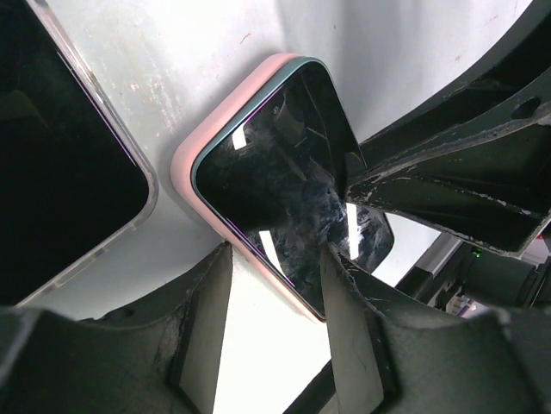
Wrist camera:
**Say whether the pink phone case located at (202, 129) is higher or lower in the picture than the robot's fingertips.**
Higher

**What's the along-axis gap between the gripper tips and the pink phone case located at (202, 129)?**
19 mm

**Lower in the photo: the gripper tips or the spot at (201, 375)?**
The spot at (201, 375)

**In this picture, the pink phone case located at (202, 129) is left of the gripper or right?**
Left

